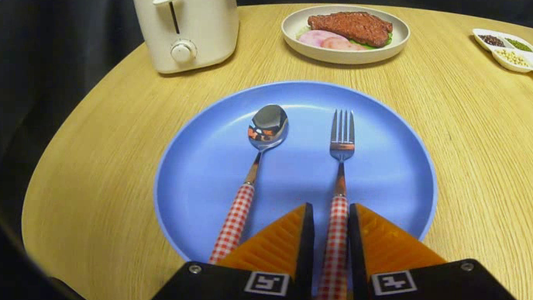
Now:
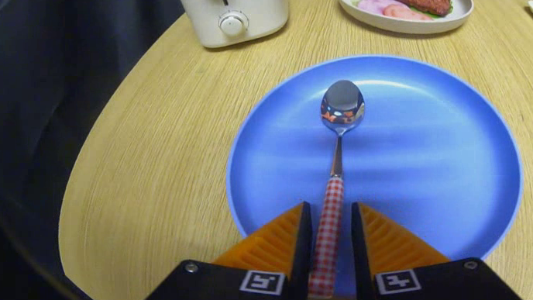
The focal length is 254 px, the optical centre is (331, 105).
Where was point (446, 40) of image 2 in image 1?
[379, 69]
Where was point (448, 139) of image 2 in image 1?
[364, 157]
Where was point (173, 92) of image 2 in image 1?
[126, 110]
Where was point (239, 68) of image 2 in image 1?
[185, 93]
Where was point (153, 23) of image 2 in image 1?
[119, 45]
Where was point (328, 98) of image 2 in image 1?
[255, 119]
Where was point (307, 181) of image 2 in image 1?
[228, 191]
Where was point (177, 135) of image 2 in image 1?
[125, 147]
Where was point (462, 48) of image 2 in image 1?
[394, 76]
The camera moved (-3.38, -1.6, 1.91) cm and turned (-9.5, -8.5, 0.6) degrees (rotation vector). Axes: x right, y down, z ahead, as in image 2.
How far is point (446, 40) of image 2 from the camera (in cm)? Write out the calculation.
Match in image 1: (379, 69)
Lens distortion: too large to triangulate
Depth by eye ≈ 28.5 cm
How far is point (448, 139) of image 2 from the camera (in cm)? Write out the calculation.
Match in image 1: (364, 157)
Lens distortion: too large to triangulate
Depth by eye ≈ 18.3 cm
